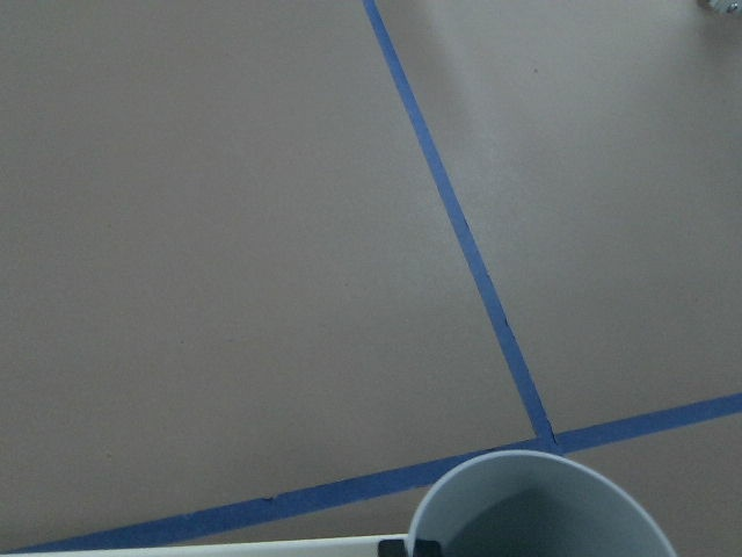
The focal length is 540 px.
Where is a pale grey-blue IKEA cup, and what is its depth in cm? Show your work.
Position in the image: (508, 504)
Opposite edges: (420, 503), (638, 503)
Apparent span = 638 - 420 = 218 px
Physical span ~ 7.2 cm
Depth = focal length * physical span / apparent span = 540 * 7.2 / 218 = 17.8 cm
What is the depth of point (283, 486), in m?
0.230
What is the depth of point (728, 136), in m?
0.433
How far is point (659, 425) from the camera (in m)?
0.278
